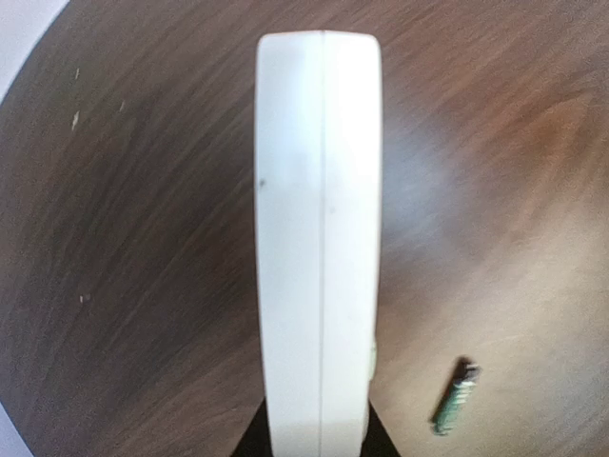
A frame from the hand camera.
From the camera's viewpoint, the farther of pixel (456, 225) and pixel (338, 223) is pixel (456, 225).
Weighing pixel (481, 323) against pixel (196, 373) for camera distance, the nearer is pixel (481, 323).
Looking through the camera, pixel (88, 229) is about 7 inches away.
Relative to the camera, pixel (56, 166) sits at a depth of 8 inches.
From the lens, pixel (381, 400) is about 6 inches away.
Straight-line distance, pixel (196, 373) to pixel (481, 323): 7 inches.
